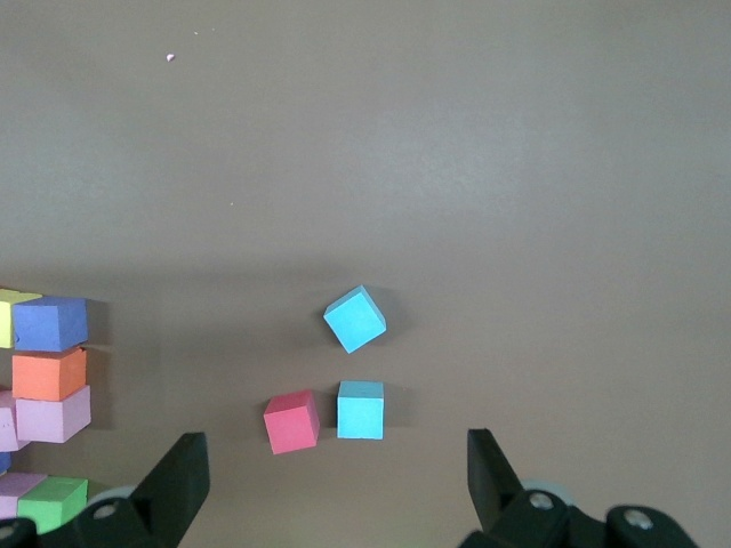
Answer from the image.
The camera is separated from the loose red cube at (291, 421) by 59.2 centimeters.
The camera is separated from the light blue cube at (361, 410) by 59.2 centimeters.
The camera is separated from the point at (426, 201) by 60.4 centimeters.
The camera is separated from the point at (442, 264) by 61.7 centimeters.
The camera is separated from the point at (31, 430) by 59.5 centimeters.
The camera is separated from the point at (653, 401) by 64.5 centimeters.
